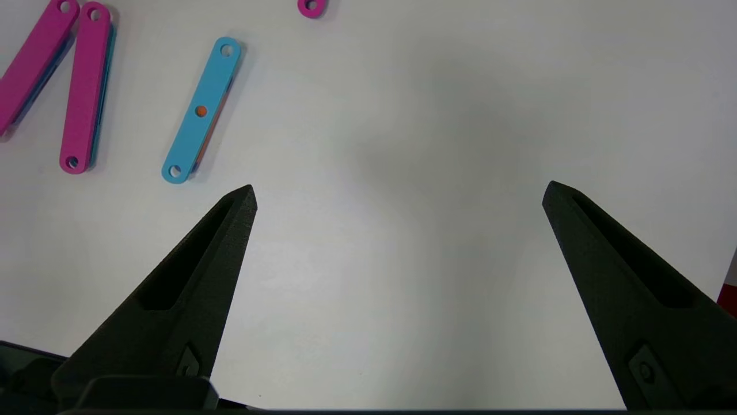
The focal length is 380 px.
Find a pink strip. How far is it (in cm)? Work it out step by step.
Position in the image: (88, 70)
Edge pixels: (70, 85), (100, 90)
Apparent size = sqrt((100 - 70)^2 + (90 - 85)^2) = 30 px
True size: about 2.3 cm
Distance from the camera = focal length * true size / apparent size = 380 * 2.3 / 30 = 29.1 cm
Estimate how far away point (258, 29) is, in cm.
29.5
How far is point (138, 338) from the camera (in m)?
0.07
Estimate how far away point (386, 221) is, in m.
0.31
